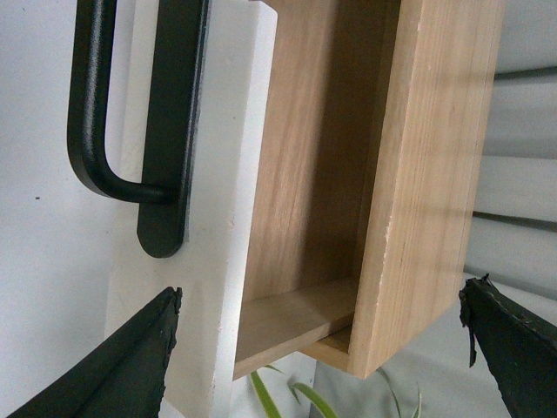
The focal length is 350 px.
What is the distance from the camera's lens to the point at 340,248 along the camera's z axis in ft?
1.01

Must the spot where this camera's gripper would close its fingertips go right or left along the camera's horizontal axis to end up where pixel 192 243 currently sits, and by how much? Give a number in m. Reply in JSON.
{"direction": "left", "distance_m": 0.038}

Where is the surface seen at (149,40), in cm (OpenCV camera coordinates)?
(-5.1, -6.9, 13.7)

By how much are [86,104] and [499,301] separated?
12.4cm

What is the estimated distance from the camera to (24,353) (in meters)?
0.24

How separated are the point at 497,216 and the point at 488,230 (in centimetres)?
1.9

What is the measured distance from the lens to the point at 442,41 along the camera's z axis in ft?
0.67

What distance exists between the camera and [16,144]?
8.64 inches

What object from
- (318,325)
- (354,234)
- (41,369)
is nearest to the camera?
(318,325)

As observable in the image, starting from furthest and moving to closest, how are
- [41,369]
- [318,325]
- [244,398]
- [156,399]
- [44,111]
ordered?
1. [244,398]
2. [41,369]
3. [44,111]
4. [318,325]
5. [156,399]

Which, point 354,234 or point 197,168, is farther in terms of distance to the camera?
point 354,234

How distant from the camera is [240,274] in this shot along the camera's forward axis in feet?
0.38

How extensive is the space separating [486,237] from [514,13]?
26.0 cm

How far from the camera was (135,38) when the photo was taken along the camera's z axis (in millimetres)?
145

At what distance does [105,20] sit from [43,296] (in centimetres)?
21.8

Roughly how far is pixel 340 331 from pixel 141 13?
0.20 metres

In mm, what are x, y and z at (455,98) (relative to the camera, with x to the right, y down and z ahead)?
(128, -83, 249)

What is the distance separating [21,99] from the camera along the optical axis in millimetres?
218

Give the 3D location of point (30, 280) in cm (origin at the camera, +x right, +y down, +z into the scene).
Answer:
(-17.1, 4.6, 23.6)

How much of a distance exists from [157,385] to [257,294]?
0.473ft

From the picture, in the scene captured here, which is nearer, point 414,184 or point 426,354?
point 414,184

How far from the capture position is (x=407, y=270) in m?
0.21

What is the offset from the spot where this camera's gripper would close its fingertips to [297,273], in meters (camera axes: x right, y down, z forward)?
(0.006, 0.023, 0.160)

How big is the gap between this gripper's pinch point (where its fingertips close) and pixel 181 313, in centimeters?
5.0

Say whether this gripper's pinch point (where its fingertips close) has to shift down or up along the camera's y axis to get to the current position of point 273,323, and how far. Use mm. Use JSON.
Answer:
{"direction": "down", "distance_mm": 39}

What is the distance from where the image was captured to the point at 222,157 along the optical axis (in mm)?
112

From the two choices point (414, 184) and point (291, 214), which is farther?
point (291, 214)
